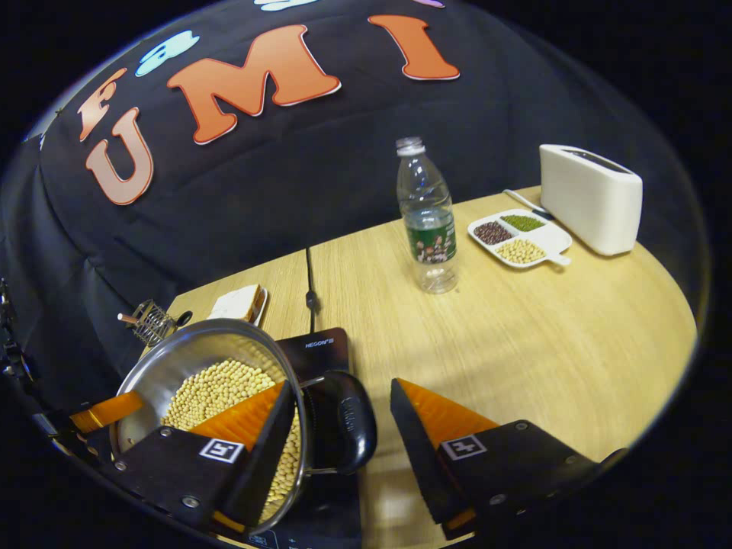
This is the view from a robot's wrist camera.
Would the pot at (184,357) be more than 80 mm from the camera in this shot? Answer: Yes
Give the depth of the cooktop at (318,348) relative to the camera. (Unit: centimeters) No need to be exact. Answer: 24 cm
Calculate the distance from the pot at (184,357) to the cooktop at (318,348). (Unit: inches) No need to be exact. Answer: 6 in
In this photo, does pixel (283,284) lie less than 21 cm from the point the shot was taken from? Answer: No
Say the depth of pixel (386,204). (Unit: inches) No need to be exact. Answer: 23 in
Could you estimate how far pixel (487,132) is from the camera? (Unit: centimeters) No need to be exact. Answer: 48 cm
